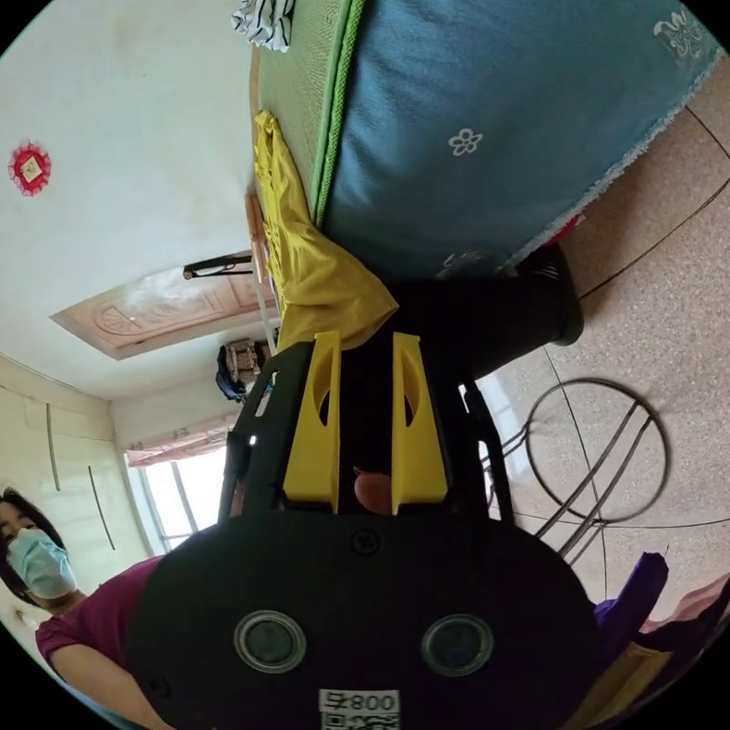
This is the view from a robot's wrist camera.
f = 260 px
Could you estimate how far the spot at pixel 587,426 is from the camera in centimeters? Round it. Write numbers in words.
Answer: Ninety-eight centimetres.
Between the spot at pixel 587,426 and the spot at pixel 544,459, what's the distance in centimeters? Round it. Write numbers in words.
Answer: Forty-three centimetres.
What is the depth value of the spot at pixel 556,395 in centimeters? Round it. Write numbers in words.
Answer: One hundred thirteen centimetres.
